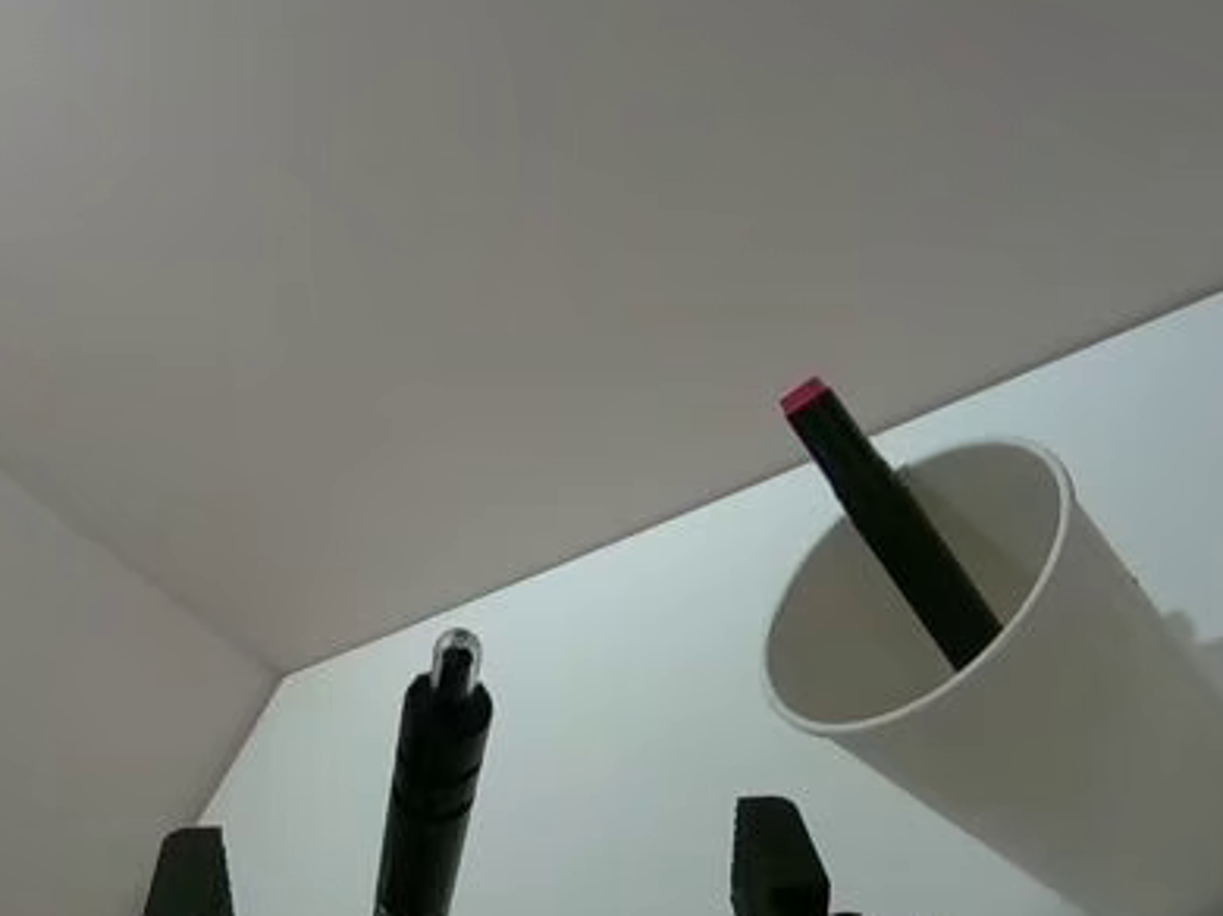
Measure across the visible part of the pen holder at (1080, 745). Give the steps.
True span ≈ 7.0 cm
Edge pixels: (915, 794), (1163, 618)
Apparent span = √((1163 - 915)² + (794 - 618)²) = 304 px
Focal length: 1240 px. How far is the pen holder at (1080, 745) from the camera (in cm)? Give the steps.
Distance from the camera = focal length × true span / apparent span = 1240 × 7.0 / 304 = 28.6 cm
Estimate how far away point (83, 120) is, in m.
0.633
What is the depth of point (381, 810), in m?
0.731
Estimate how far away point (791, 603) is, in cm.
33.8
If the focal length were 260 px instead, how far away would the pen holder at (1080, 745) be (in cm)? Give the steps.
Distance from the camera = focal length × true span / apparent span = 260 × 7.0 / 304 = 6.0 cm
